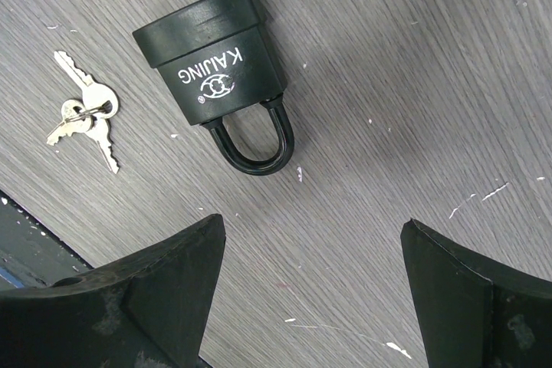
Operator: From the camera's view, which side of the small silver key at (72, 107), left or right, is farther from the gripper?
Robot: left
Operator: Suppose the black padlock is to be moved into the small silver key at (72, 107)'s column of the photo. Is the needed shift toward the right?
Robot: no
